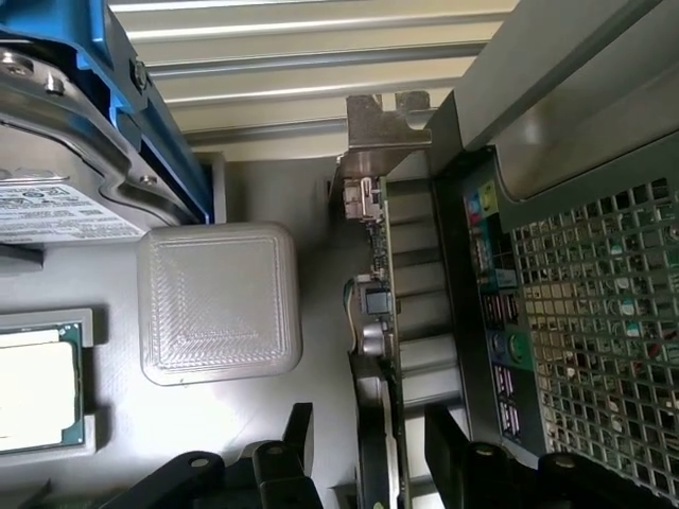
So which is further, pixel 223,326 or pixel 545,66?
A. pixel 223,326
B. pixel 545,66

B

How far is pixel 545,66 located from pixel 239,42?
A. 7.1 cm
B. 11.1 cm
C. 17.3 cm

C

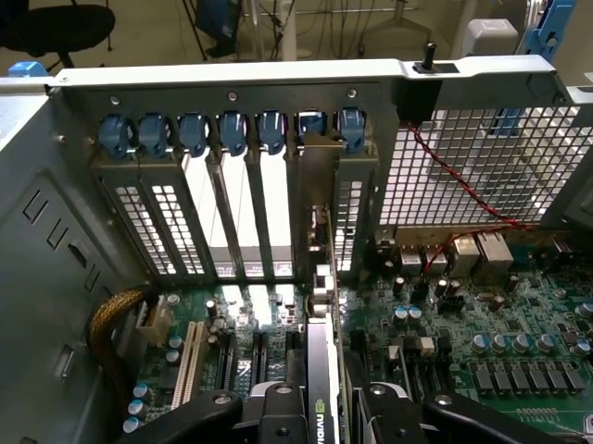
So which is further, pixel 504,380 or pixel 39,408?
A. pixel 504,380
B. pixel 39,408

A

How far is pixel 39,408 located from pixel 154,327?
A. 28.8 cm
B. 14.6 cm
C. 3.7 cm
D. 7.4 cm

D

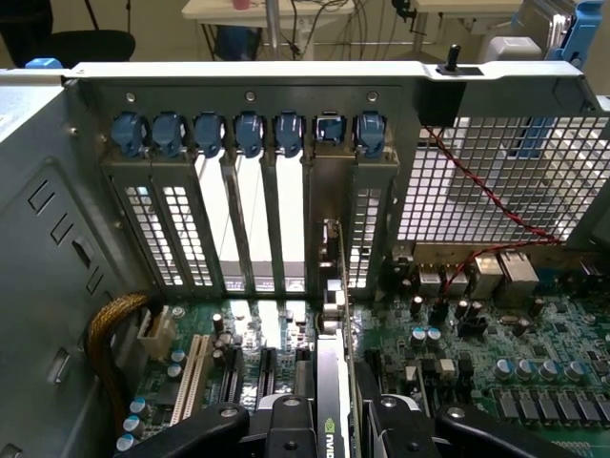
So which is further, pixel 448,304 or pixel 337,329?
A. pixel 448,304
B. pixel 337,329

A

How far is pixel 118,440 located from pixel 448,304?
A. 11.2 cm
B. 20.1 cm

B

